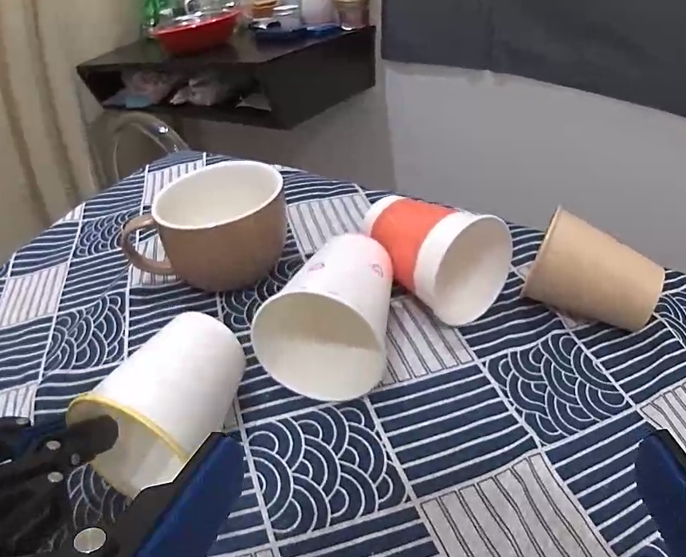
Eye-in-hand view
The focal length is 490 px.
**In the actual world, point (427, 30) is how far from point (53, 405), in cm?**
87.5

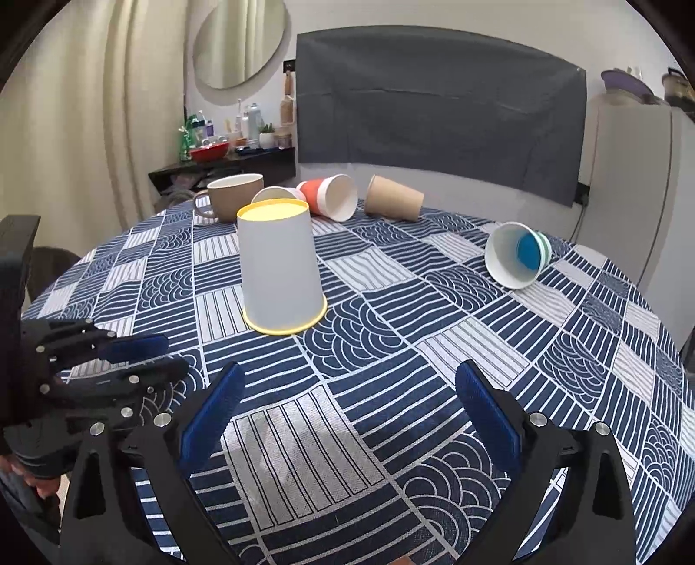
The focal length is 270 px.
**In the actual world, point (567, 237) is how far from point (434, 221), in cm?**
85.4

